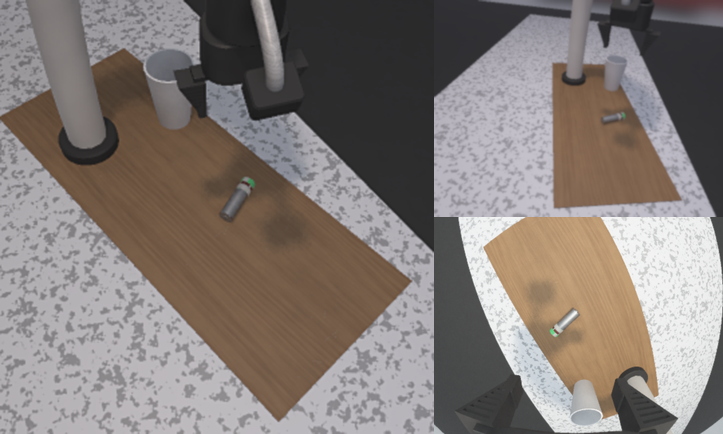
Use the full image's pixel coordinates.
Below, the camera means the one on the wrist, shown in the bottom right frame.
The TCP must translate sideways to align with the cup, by 1.4 inches to the right.
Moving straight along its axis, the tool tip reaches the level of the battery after 7.5 inches.
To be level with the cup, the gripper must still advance 5.1 inches.
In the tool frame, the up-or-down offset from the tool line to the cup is 6.4 inches down.
